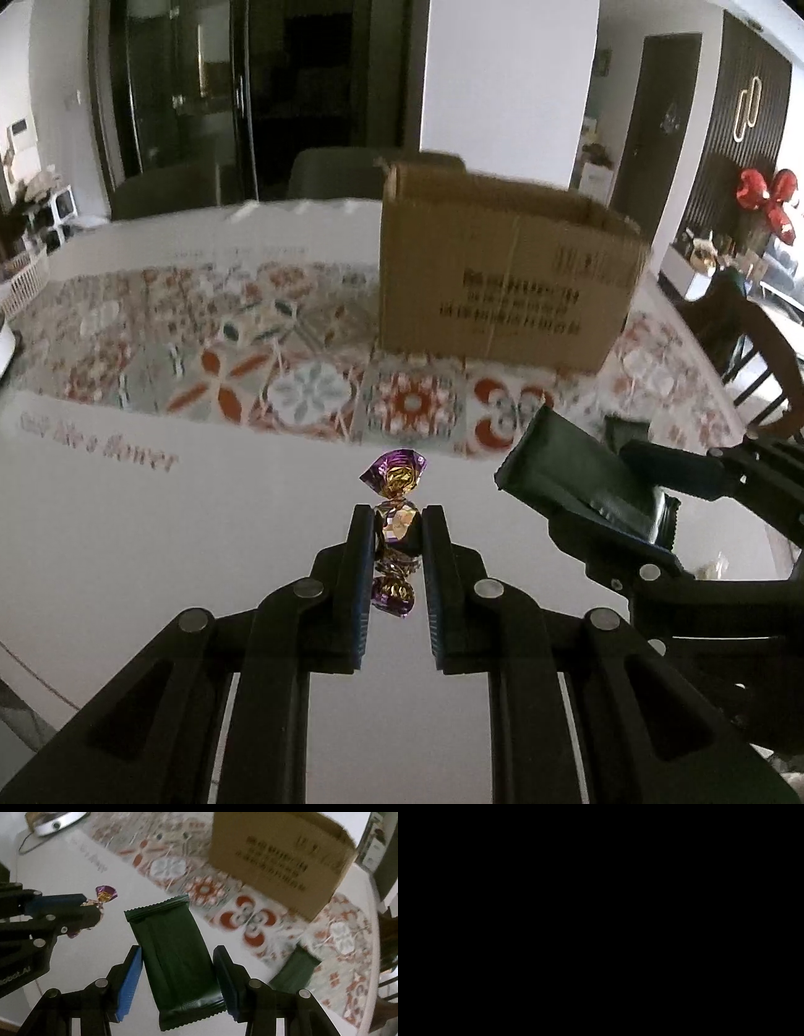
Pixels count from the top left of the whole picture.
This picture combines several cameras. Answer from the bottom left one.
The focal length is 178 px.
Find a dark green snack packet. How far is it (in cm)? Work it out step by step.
Location: (173, 948)
Edges: (146, 970), (208, 951)
Size in pixels = √((208 - 146)² + (970 - 951)²) = 65 px
Physical size ≈ 4.1 cm
Distance = focal length · physical size / size in pixels = 178 · 4.1 / 65 = 11.2 cm
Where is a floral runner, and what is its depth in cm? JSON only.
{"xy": [175, 865], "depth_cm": 34.8}
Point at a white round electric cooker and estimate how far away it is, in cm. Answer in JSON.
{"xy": [60, 815], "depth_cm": 47.9}
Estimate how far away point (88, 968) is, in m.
0.205
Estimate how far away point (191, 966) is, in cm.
10.3
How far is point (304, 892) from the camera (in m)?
0.224
